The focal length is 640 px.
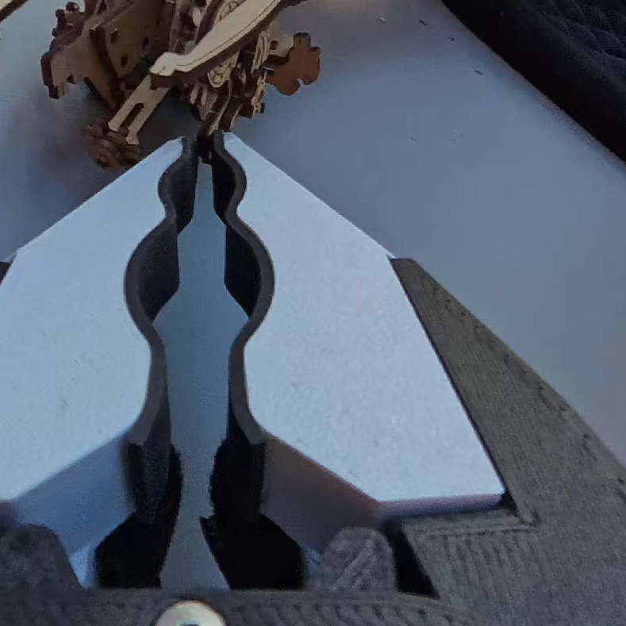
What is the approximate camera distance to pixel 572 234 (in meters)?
0.256

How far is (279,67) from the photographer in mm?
158

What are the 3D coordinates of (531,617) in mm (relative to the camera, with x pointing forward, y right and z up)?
(65, 18, -25)

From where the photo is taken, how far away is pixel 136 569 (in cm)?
14.8

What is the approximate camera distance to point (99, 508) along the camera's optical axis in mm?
73

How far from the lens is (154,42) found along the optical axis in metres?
0.139

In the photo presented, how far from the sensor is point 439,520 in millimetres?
71

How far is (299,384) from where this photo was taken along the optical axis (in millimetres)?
80

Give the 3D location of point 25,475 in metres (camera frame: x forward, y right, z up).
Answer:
(0.066, -0.030, -0.016)

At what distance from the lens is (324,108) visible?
220 mm

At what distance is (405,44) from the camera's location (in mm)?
252

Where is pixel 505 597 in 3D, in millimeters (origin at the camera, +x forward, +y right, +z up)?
(65, 16, -24)
